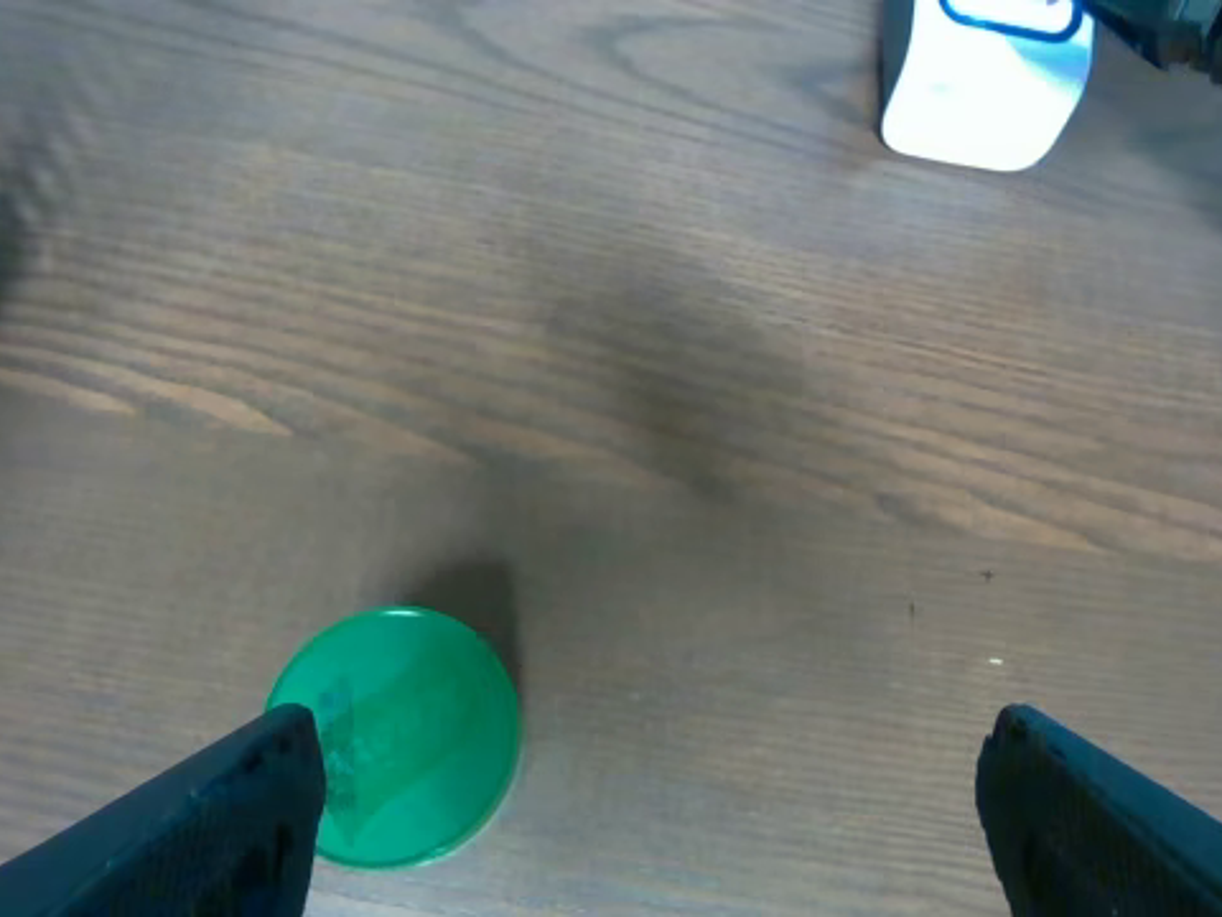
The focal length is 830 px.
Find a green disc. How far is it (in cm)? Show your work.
Location: (398, 678)
Edges: (362, 616), (445, 851)
Apparent span = sqrt((445 - 362)^2 + (851 - 616)^2) = 249 px
Physical span ≈ 6.2 cm
Depth = focal length * physical span / apparent span = 830 * 6.2 / 249 = 20.7 cm
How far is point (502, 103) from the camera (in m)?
0.406
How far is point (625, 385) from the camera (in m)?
0.352
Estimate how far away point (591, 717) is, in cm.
29.7
